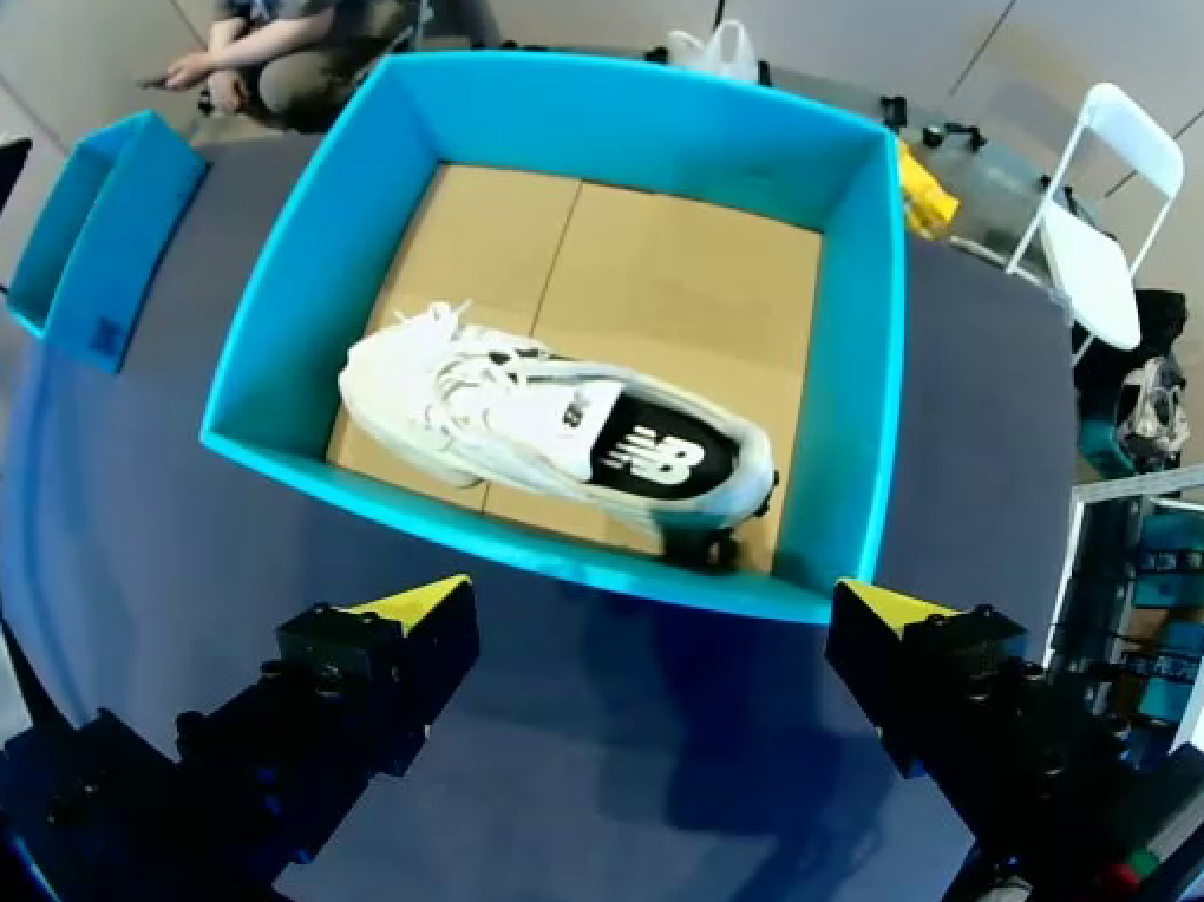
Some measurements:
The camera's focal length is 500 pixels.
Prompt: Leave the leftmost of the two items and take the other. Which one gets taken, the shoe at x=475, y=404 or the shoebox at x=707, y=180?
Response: The shoebox.

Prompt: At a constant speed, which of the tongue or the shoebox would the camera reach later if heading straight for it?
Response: The shoebox.

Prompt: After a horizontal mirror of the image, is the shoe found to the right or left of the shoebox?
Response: Right.

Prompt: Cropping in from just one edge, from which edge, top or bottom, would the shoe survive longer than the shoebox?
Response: Top.

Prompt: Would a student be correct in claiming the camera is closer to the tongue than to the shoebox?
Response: Yes.

